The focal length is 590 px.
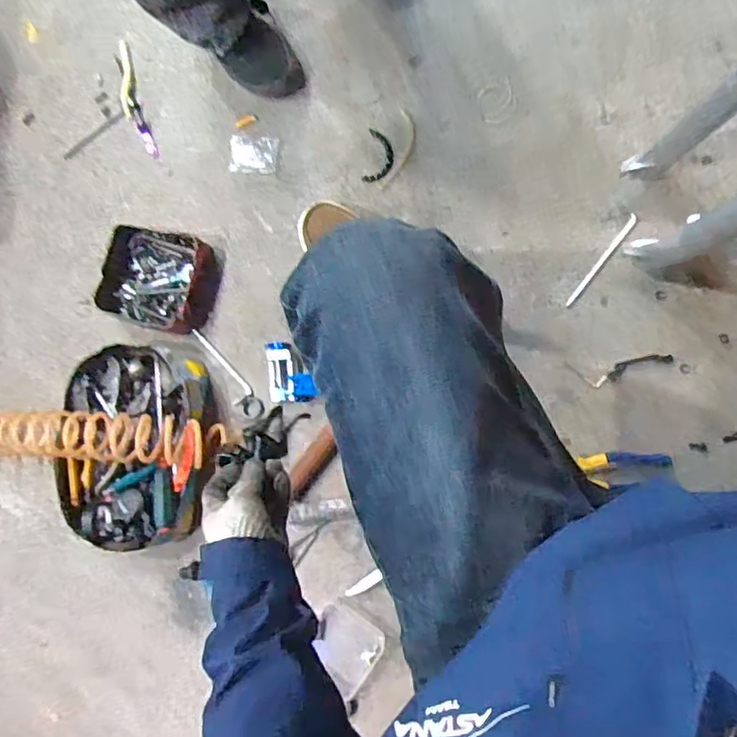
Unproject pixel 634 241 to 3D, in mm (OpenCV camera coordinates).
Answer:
(355, -169, 781)

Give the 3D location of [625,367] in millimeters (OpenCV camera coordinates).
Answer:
(362, -2, 824)

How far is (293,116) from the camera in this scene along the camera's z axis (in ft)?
3.03

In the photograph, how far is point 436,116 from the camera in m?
0.89

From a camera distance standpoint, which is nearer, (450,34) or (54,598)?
(450,34)

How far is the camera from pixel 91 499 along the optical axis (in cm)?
91.7

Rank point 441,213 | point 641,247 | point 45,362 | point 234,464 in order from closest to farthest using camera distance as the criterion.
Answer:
point 234,464, point 641,247, point 441,213, point 45,362

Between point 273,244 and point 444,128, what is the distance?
0.31 m

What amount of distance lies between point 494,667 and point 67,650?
0.94m

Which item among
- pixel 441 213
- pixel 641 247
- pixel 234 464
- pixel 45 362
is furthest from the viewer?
pixel 45 362

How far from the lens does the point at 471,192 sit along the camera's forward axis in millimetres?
874

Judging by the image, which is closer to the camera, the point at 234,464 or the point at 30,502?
the point at 234,464

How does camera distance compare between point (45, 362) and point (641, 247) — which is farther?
point (45, 362)

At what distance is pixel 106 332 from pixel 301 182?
39.5 centimetres

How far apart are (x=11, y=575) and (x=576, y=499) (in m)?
0.99

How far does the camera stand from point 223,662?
0.50 metres

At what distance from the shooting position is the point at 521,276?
85.8 cm

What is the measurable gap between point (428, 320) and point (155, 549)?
0.71 meters

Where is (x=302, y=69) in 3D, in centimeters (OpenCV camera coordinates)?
(-10.3, -46.5, 91.2)

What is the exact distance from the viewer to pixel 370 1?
0.91m

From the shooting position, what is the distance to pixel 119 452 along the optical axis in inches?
33.74

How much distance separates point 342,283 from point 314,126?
65.1 cm

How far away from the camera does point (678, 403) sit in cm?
80.7
